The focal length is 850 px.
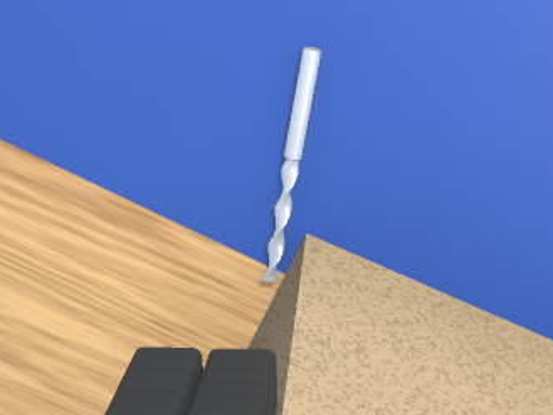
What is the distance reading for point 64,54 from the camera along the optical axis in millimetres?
196

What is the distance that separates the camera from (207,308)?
0.22m

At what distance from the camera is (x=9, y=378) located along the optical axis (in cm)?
23.1

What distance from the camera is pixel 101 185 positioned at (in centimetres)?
20.8

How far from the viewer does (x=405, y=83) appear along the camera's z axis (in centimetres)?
19.1
